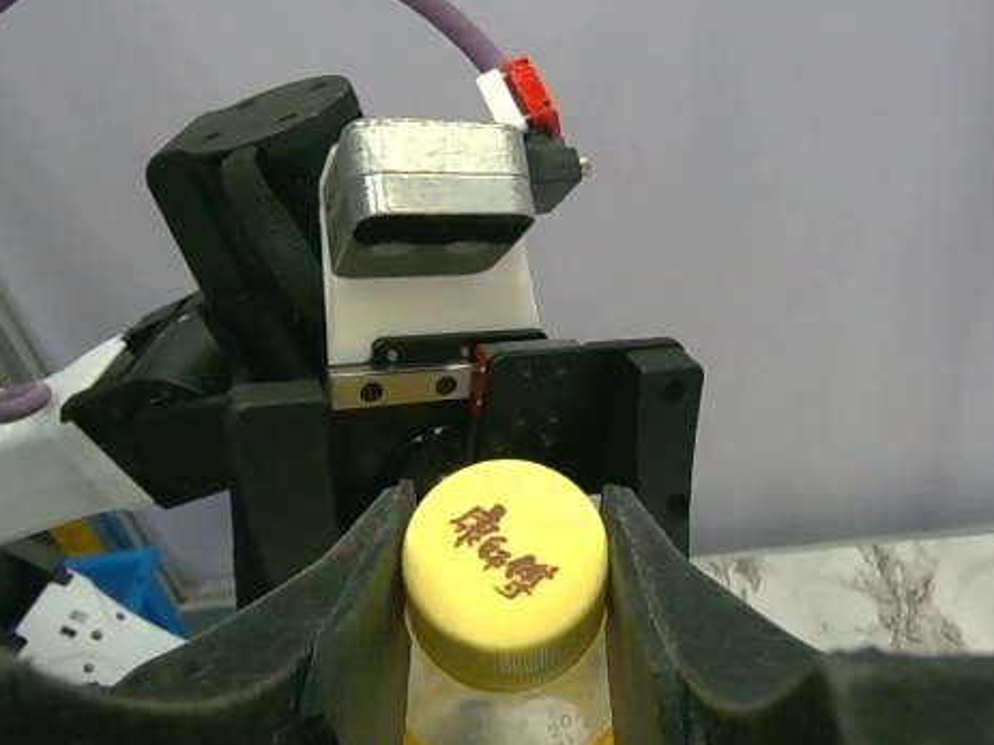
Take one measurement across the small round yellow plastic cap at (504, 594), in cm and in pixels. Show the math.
True span ≈ 3.3 cm
Edges: (504, 460), (504, 690)
Span in the image = 690 − 460 = 230 px
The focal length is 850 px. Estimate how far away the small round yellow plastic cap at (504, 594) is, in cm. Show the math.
Depth = focal length × true span / span in the image = 850 × 3.3 / 230 = 12.2 cm
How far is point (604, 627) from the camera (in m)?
0.124
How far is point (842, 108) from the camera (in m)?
0.569
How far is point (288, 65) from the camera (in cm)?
54.2
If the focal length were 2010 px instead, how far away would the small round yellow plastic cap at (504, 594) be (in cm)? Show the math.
Depth = focal length × true span / span in the image = 2010 × 3.3 / 230 = 28.8 cm
